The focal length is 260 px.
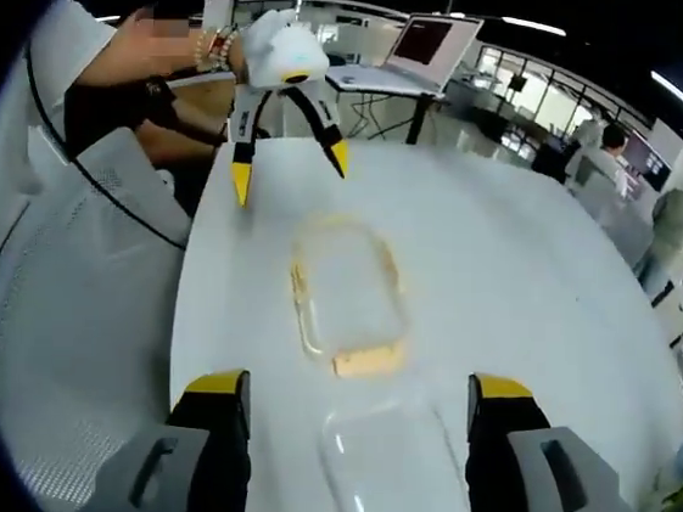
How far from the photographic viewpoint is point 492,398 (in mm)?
75

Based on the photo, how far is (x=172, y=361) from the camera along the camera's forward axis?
19.3 cm

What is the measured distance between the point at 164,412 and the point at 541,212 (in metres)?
0.829

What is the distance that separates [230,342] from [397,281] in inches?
7.68

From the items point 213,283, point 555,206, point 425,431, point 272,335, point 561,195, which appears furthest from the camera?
point 561,195

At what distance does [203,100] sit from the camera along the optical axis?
1.482 m

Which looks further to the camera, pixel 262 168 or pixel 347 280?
pixel 262 168

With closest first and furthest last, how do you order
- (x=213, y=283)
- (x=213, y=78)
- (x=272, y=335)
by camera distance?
(x=272, y=335) < (x=213, y=283) < (x=213, y=78)

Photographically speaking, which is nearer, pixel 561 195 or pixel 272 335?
pixel 272 335

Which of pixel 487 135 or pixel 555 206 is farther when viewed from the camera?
pixel 487 135

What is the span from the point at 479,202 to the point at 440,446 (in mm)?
456

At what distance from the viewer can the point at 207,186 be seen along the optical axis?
0.381m

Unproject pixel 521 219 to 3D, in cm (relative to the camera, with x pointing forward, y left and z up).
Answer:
(46.6, -39.6, 8.4)

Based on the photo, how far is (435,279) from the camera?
0.308 meters

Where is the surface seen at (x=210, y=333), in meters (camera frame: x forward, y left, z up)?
(0.221, 0.129, -0.075)

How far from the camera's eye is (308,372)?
212 millimetres

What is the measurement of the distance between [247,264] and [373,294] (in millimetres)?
147

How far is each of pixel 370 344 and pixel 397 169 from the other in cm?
37.7

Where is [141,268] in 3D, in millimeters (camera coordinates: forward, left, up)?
(214, 213, -11)

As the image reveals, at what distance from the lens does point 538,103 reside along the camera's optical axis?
108.99 inches

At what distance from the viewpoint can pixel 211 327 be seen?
225 millimetres

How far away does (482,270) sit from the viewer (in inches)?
13.08

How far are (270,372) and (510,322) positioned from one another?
11.51 inches
